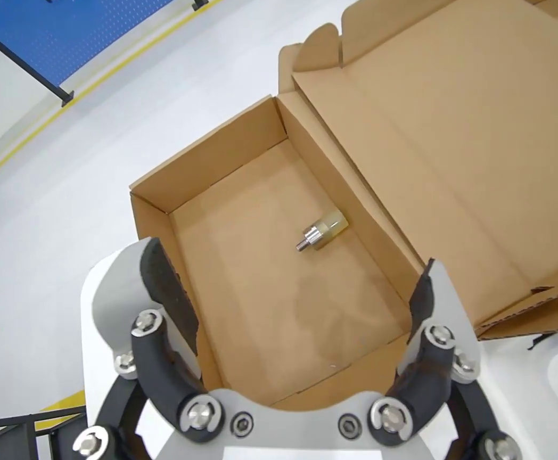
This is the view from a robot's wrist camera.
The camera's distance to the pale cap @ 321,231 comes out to 274 millimeters.
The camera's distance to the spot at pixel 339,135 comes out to 248 millimeters.
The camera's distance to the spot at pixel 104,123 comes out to 1918 millimeters.
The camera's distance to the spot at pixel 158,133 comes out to 1661 millimeters.
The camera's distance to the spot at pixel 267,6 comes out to 1812 millimeters.
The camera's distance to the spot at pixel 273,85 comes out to 1475 millimeters.
